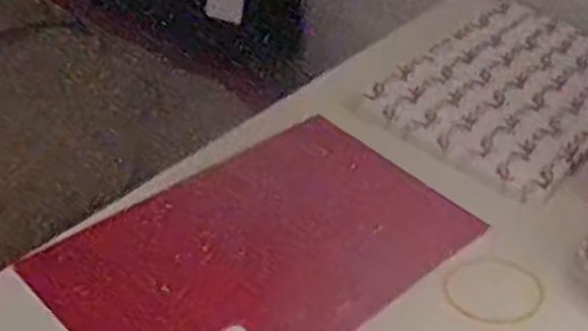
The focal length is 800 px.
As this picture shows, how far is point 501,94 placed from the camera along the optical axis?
0.67m

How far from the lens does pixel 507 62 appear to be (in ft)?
2.32

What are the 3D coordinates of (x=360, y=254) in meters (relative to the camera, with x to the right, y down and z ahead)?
(0.043, 0.057, 0.514)

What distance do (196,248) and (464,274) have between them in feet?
0.56

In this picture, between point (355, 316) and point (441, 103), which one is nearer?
point (355, 316)

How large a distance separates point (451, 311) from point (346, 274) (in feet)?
0.23

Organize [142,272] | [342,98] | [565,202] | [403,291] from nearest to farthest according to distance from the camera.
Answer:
[142,272] < [403,291] < [565,202] < [342,98]

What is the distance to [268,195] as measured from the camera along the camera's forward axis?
20.29 inches

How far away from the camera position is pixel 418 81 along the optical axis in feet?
2.21

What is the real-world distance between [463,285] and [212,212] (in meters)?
0.16

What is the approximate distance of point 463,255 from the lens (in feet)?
1.72

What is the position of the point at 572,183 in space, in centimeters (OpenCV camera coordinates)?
(20.6, 1.3, 58.4)

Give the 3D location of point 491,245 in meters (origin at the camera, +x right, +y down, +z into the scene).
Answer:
(0.132, 0.054, 0.532)

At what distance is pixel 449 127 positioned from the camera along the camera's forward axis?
0.63 metres

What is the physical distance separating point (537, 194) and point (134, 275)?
294 millimetres

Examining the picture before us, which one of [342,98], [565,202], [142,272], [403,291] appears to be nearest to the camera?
[142,272]

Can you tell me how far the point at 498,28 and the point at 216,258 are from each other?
408mm

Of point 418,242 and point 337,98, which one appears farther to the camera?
point 337,98

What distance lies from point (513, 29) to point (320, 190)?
1.074ft

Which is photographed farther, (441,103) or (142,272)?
(441,103)

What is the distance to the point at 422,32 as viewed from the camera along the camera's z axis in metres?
0.73

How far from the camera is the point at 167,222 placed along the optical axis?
1.551 ft

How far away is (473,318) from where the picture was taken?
18.82 inches
